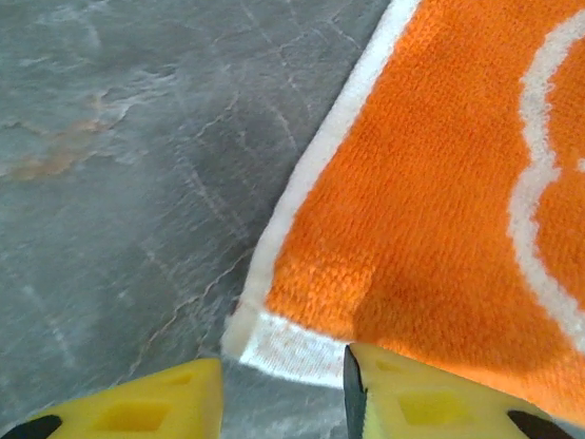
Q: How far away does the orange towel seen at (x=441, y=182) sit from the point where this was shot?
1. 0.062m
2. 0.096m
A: 2
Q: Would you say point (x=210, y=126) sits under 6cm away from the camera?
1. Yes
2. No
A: 2
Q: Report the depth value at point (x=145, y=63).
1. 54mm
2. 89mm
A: 2
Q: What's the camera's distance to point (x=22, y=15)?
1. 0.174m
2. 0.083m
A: 2
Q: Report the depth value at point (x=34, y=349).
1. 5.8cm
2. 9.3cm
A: 2
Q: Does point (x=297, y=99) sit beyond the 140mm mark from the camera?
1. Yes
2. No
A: 2
